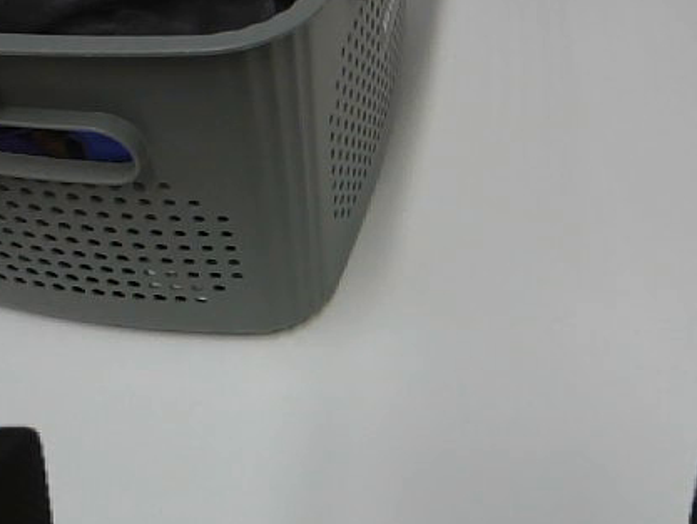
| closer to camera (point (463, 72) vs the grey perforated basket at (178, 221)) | The grey perforated basket at (178, 221). |
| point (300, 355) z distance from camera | 42.4 cm. |
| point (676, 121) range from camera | 52.6 cm. |
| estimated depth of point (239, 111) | 30.6 cm. |
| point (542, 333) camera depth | 42.7 cm. |
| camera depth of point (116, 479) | 38.6 cm. |
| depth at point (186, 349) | 43.0 cm. |
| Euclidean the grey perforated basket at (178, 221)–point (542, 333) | 19.6 cm. |
